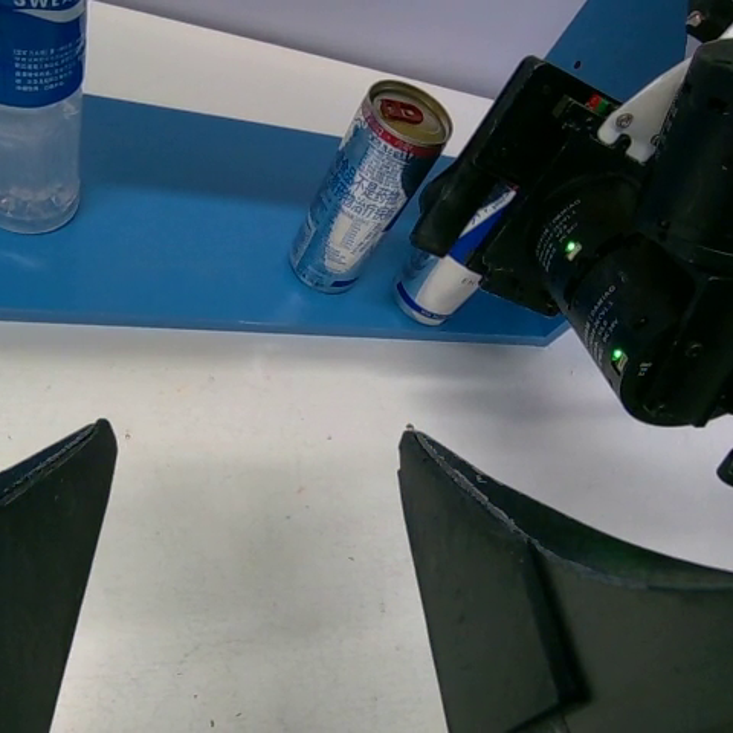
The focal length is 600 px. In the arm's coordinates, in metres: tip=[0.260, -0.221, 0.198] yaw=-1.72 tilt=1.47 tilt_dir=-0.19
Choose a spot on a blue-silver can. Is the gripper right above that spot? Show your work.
Blue-silver can: pixel (394, 141)
Where the gripper would land: (138, 597)
Gap right in the picture ≈ 0.082 m
Gap up in the picture ≈ 0.208 m
Picture right, in the arm's axes = (cos(yaw), sin(yaw)) = (cos(-1.72), sin(-1.72)) = (-0.149, -0.989)
Picture up, in the arm's axes = (-sin(yaw), cos(yaw)) = (0.989, -0.149)
Move = gap right * picture right + gap up * picture up = 0.082 * (-0.149, -0.989) + 0.208 * (0.989, -0.149) = (0.193, -0.112) m
Goal = tip + move = (0.260, -0.221) + (0.193, -0.112) = (0.453, -0.333) m
Distance to move = sqrt(0.193^2 + (-0.112)^2) = 0.223 m
Lined up (within 0.02 m)? 0.223 >= 0.02, so no
